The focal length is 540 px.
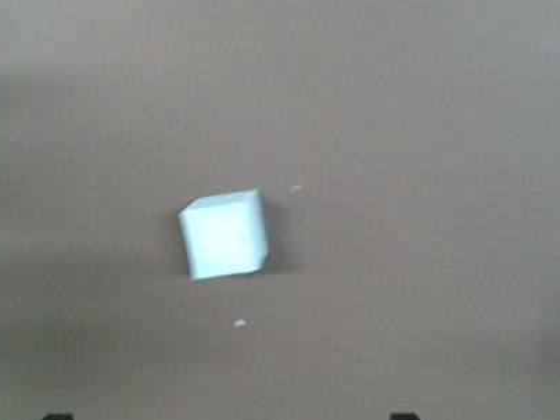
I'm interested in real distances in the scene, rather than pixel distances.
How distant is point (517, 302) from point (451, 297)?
0.205 feet

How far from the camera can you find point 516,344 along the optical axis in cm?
52.4

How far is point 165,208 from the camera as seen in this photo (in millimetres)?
521

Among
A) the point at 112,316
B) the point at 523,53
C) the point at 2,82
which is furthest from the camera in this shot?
the point at 112,316

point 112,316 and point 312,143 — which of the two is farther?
point 112,316

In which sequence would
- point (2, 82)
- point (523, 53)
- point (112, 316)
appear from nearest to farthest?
point (523, 53) < point (2, 82) < point (112, 316)

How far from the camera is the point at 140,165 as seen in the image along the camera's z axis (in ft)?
1.68

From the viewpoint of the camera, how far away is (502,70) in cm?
47.2

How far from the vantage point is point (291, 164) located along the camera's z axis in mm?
503

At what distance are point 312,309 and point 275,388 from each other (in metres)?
0.10

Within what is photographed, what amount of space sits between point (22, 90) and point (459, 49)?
39.9 centimetres

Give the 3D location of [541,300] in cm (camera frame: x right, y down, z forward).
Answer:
(24.8, 8.6, 51.3)

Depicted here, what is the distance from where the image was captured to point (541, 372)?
1.734 feet

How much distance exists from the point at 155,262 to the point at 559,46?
0.41 meters

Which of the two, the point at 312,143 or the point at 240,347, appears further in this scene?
the point at 240,347

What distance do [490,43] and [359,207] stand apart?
17.7 centimetres

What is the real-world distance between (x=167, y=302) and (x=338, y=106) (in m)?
0.26

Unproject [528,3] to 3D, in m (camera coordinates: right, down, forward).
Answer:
(0.205, -0.170, 0.460)

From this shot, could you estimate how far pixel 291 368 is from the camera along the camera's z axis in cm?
54.7

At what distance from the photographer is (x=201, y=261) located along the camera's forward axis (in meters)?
0.47

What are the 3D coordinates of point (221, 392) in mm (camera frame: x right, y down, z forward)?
(-63, 195, 559)

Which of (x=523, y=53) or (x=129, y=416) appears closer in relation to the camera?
(x=523, y=53)

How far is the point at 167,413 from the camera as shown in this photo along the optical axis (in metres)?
0.57
